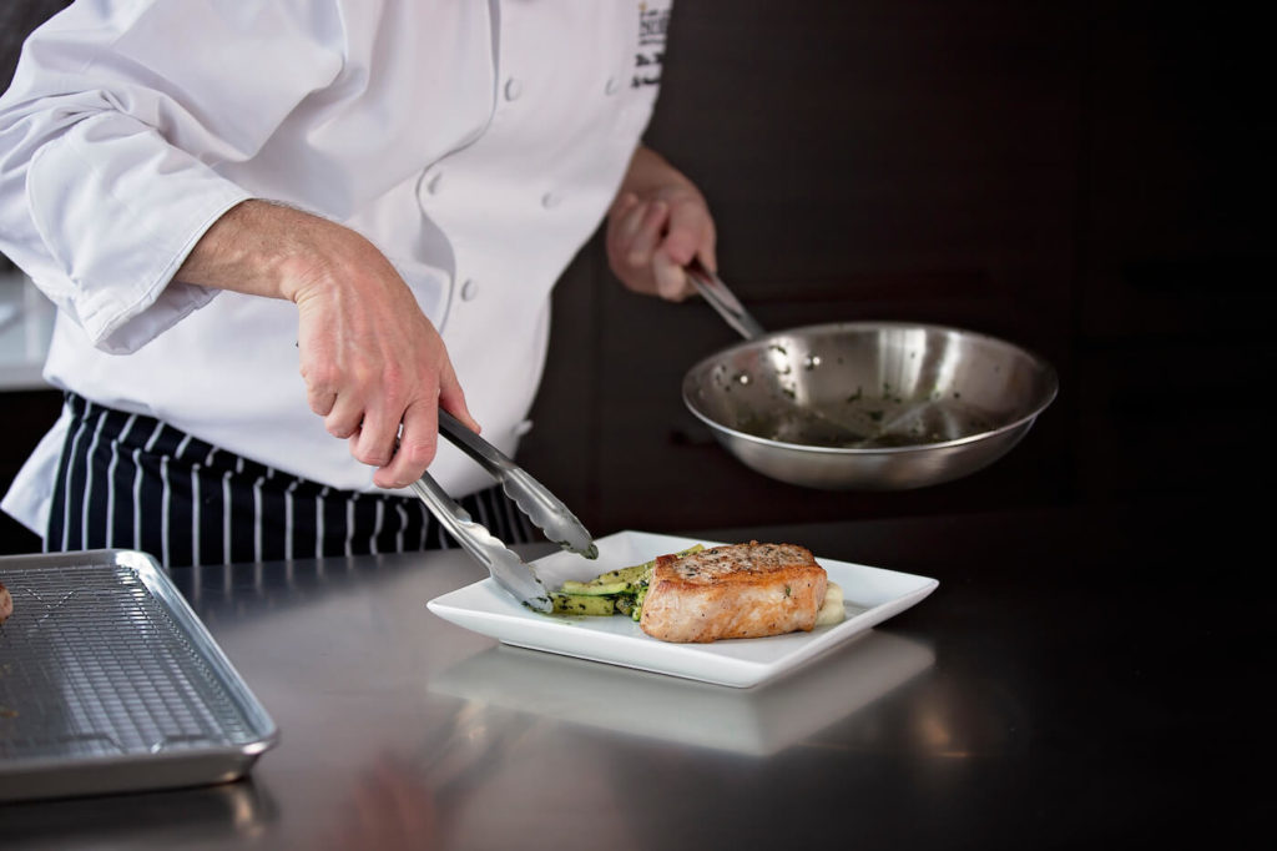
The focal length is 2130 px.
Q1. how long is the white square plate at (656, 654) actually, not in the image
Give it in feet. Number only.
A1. 1.0

